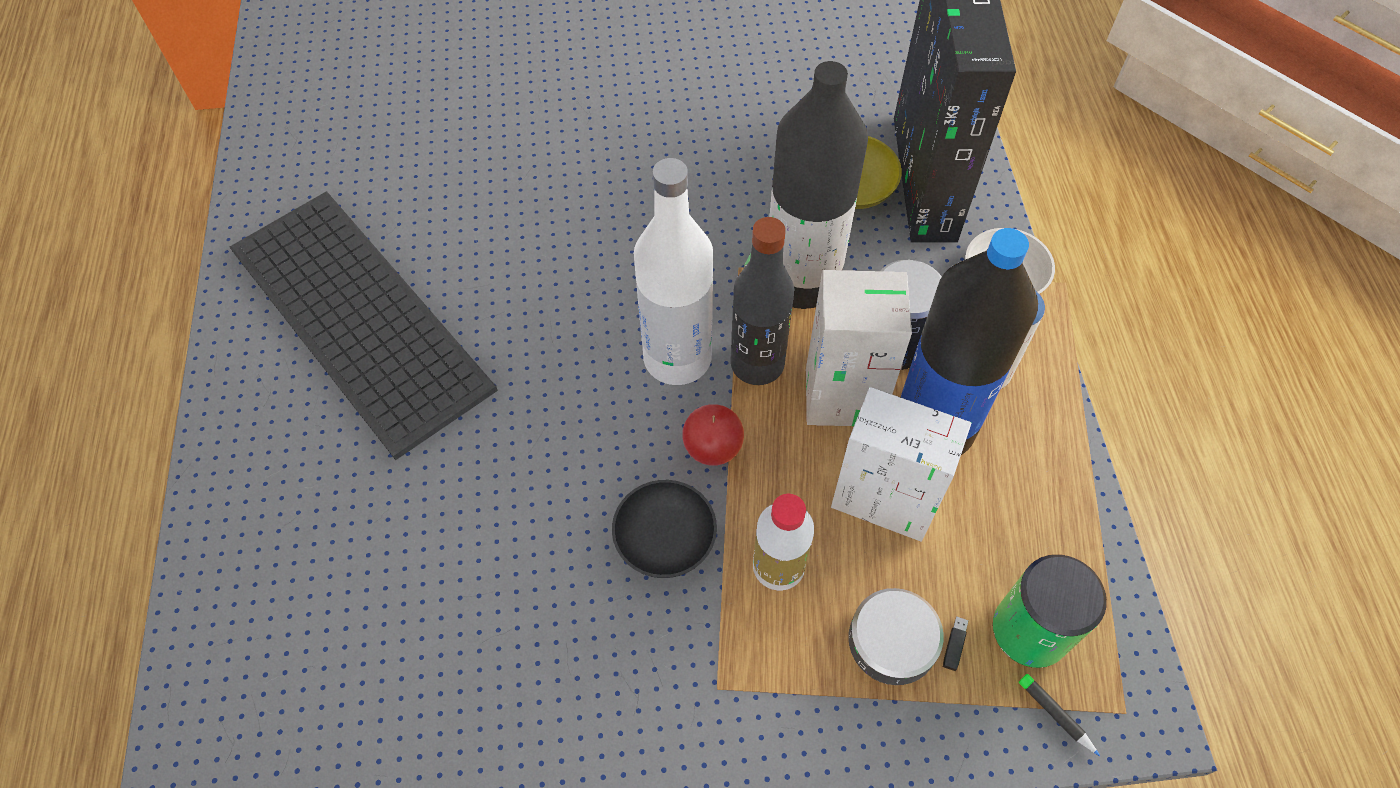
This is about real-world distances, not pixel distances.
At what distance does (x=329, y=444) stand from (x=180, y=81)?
1754 mm

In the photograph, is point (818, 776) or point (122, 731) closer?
point (818, 776)

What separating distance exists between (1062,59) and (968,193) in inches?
66.16

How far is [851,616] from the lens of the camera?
1011mm

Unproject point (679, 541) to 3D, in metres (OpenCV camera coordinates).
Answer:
(-0.021, 0.148, 1.047)

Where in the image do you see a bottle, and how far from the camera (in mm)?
[762,308], 1015 mm

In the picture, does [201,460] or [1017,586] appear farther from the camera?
[201,460]

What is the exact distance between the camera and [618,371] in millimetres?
1150

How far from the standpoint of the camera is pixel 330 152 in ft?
4.297

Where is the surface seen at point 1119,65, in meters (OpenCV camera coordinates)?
(1.041, -0.816, 2.593)

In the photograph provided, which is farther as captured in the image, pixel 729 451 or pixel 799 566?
pixel 729 451

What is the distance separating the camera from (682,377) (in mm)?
1128

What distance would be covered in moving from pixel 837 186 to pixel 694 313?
185mm

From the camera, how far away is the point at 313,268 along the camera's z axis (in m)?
1.200

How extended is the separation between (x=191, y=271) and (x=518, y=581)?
1.630 metres

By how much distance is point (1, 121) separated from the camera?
8.232 feet

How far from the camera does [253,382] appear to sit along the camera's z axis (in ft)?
3.755

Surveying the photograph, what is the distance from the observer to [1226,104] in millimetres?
2122
